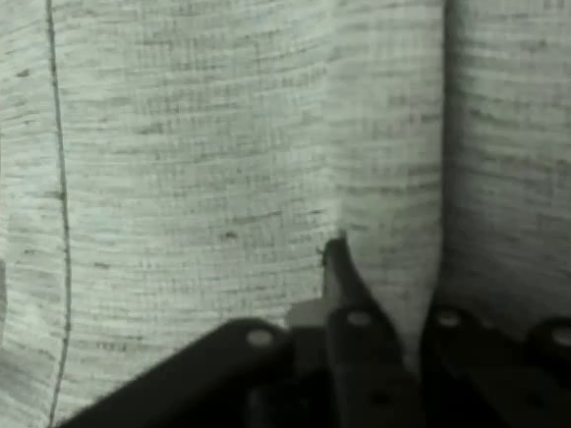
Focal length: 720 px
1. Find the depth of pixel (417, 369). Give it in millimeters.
122mm
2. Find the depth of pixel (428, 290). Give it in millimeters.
145mm
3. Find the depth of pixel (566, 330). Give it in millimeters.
125mm
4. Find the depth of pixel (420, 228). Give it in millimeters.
142mm
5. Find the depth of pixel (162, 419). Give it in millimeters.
99mm
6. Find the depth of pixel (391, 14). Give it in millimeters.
138mm
